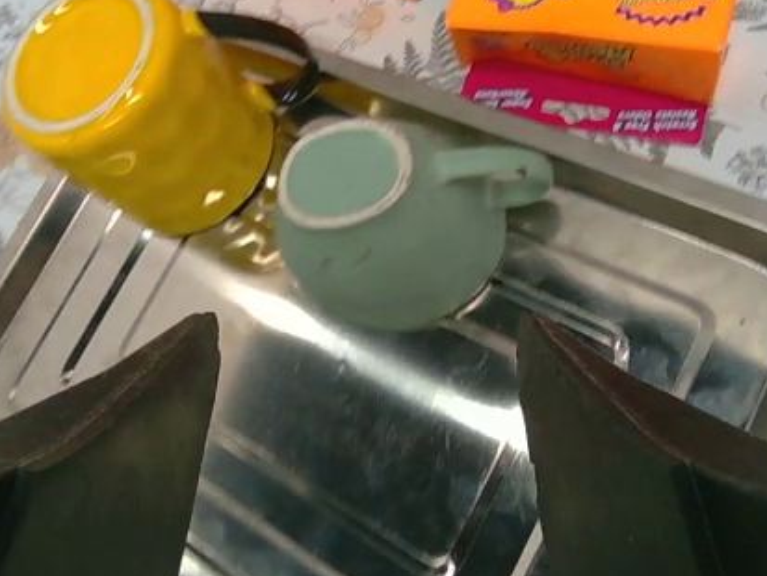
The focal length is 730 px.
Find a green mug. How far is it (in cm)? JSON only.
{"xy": [390, 214], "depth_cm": 24.7}
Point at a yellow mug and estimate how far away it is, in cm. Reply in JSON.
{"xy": [121, 88], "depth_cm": 26.8}
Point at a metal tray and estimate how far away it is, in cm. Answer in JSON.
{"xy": [364, 534], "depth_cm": 27.5}
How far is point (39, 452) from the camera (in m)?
0.079
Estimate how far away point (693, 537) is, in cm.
6.7
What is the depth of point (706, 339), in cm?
25.9
